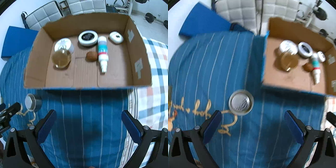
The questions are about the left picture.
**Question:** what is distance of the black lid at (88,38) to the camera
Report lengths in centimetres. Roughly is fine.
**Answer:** I'd say 26 centimetres.

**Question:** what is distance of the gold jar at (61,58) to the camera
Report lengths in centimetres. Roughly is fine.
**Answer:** I'd say 25 centimetres.

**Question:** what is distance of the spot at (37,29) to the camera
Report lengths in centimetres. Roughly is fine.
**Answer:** I'd say 62 centimetres.

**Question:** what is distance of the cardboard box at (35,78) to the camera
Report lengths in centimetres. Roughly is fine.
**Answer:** I'd say 24 centimetres.

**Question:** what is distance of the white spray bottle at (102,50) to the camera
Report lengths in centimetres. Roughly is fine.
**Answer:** I'd say 24 centimetres.

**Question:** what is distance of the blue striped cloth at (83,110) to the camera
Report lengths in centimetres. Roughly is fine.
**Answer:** I'd say 25 centimetres.

